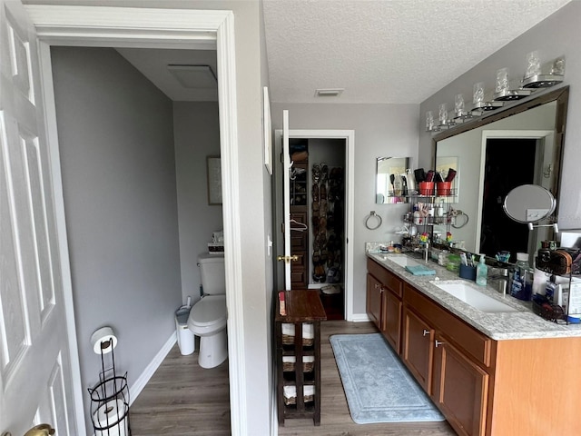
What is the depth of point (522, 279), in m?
1.428
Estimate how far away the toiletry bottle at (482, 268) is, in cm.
167.8
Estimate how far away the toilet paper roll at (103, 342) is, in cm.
135.6
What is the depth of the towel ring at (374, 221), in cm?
268.2
